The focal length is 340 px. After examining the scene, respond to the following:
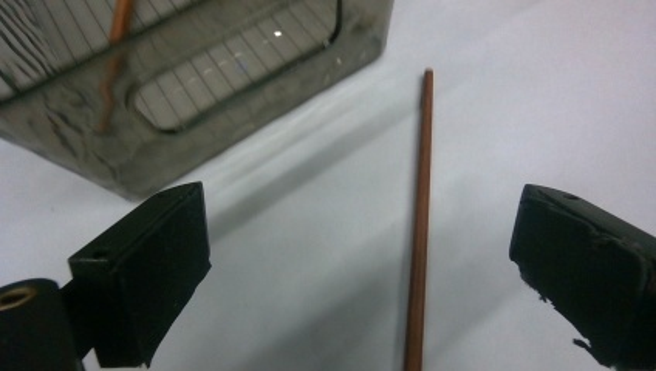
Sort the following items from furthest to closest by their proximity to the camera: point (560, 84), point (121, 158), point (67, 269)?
point (560, 84)
point (67, 269)
point (121, 158)

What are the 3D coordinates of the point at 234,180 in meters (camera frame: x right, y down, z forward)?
(-0.044, -0.003, 0.159)

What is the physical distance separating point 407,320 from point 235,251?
3.07 inches

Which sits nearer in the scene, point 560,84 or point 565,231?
point 565,231

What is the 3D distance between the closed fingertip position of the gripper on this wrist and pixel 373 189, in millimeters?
43

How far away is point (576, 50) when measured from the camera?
0.581 feet

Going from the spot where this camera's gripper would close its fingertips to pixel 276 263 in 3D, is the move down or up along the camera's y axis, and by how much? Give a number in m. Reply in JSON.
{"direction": "down", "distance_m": 0.026}

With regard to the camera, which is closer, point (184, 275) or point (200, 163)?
point (184, 275)

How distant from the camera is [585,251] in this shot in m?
0.069

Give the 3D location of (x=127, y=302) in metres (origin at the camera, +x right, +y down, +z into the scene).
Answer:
(-0.037, 0.021, 0.061)

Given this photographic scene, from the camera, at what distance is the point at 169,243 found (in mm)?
74

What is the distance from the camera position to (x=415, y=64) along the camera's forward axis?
17.8cm

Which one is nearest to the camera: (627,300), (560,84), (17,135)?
(627,300)

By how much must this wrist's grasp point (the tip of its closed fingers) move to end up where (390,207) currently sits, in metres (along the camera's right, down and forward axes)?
(0.018, 0.002, 0.038)

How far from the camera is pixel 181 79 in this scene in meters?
0.177

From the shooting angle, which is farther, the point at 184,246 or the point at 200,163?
the point at 200,163

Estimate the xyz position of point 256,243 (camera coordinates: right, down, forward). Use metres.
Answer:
(-0.032, 0.025, 0.148)

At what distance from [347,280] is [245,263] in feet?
0.146

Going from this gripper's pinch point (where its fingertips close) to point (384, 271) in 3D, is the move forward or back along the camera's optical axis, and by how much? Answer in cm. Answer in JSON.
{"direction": "forward", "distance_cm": 2.9}

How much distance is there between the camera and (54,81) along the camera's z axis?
0.087 m

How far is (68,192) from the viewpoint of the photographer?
16.0 cm

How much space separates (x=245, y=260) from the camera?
0.478 ft

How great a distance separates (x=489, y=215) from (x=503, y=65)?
0.084 m

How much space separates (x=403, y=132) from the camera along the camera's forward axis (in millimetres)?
164

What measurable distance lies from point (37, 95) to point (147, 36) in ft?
0.105

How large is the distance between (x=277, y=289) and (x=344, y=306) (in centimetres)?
2.9

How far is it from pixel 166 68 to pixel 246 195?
0.220 feet
